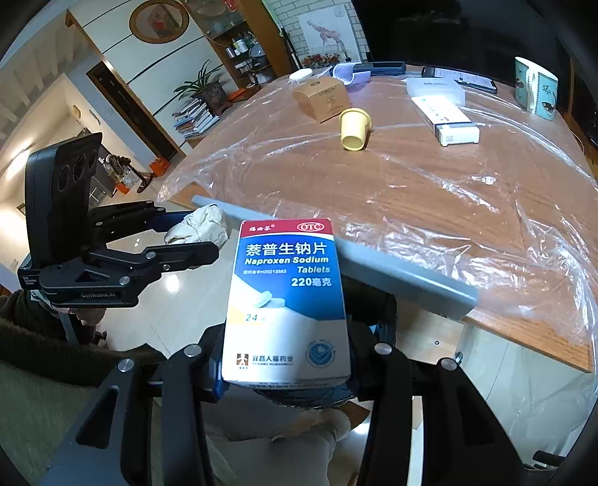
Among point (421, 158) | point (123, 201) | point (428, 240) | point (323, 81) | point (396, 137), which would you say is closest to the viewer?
point (428, 240)

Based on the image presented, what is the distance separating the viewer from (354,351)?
0.257 ft

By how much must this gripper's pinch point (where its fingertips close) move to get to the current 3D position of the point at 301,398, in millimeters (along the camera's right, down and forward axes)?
(16, 151, 122)

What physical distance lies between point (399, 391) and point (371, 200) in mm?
155

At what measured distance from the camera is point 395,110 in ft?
0.76

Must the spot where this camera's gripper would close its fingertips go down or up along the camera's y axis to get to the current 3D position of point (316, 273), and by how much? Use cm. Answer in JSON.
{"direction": "up", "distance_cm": 2.8}

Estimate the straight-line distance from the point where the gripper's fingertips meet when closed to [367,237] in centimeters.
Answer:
8.2

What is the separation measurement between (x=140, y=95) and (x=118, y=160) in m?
1.97

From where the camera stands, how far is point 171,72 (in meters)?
1.21

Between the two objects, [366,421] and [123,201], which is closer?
[366,421]

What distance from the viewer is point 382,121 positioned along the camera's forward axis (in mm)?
230

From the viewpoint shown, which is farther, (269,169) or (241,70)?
(241,70)

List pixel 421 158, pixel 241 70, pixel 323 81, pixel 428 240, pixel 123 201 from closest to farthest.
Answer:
pixel 428 240 < pixel 421 158 < pixel 323 81 < pixel 241 70 < pixel 123 201

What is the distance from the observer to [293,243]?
102mm

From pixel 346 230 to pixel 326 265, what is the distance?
0.09 metres

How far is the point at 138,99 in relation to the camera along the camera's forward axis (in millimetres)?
1161

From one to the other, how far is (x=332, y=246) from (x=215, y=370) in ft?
0.23

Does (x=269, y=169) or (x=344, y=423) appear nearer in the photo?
(x=269, y=169)

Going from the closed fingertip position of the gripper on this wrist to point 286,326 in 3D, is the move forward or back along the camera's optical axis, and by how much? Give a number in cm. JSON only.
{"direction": "back", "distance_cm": 4.9}

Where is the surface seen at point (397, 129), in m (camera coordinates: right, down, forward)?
(0.125, -0.139, 0.213)

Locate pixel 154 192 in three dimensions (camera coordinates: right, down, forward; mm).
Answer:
(-1700, -755, 2501)

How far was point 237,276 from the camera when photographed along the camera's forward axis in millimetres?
93

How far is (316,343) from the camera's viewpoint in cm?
7.6

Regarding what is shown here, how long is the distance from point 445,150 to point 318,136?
152 millimetres

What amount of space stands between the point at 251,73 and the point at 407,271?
2.19m

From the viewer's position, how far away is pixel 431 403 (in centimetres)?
5.4

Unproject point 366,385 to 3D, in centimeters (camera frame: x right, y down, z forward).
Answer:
(2.6, 4.4, 6.3)
